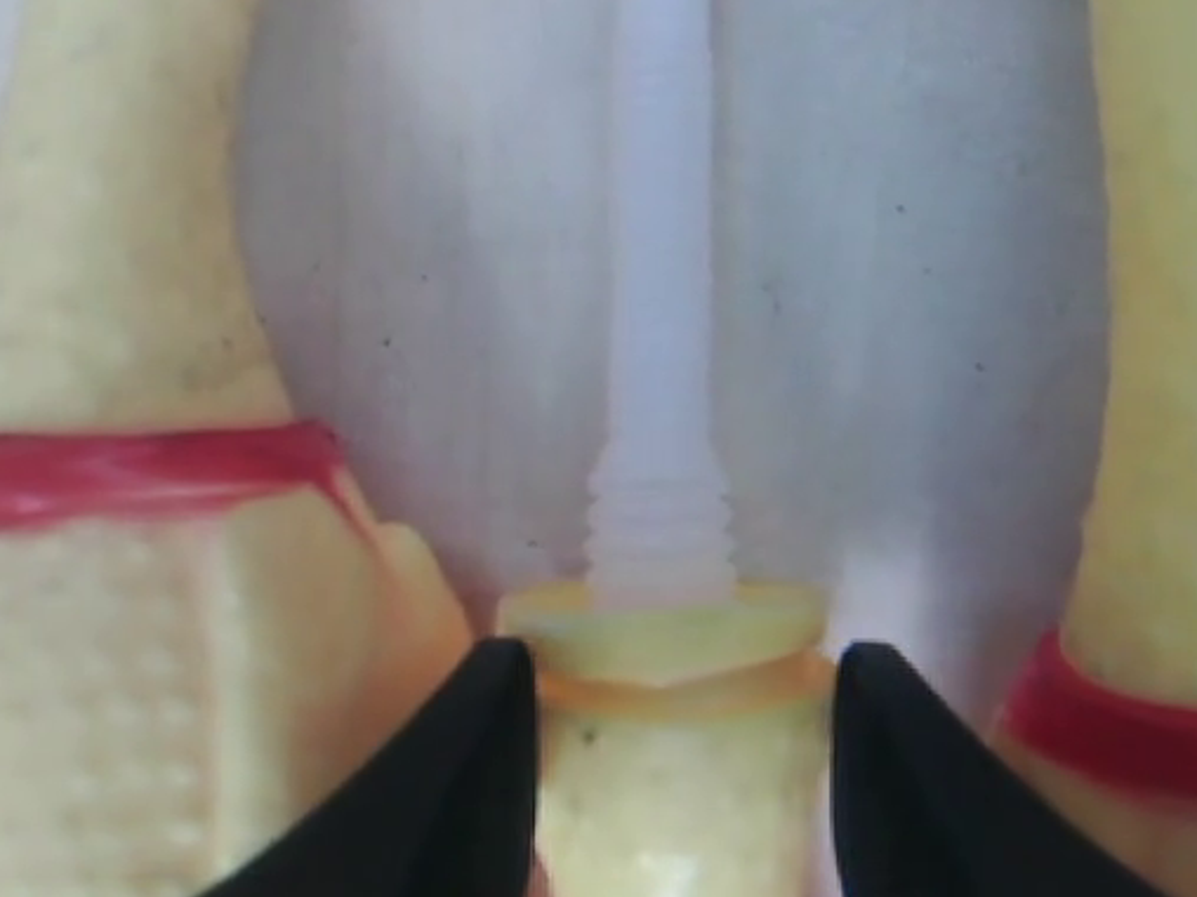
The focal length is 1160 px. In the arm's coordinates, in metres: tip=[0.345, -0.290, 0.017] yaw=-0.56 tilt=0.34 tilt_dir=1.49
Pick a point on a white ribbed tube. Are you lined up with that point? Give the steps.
White ribbed tube: pixel (660, 516)
Spot straight below the gripper: (697, 725)
Gap right in the picture ≈ -0.009 m
Gap up in the picture ≈ 0.018 m
Picture right, in the arm's axes = (cos(yaw), sin(yaw)) = (cos(-0.56), sin(-0.56)) = (0.847, -0.531)
Picture up, in the arm's axes = (-sin(yaw), cos(yaw)) = (0.531, 0.847)
Move = gap right × picture right + gap up × picture up = -0.009 × (0.847, -0.531) + 0.018 × (0.531, 0.847) = (0.002, 0.020) m
Goal = tip + move = (0.345, -0.290) + (0.002, 0.020) = (0.347, -0.270) m
Distance to move = √(0.002² + 0.020²) = 0.02010 m
Lined up (within 0.02 m)? 0.02010 ≥ 0.02, so no
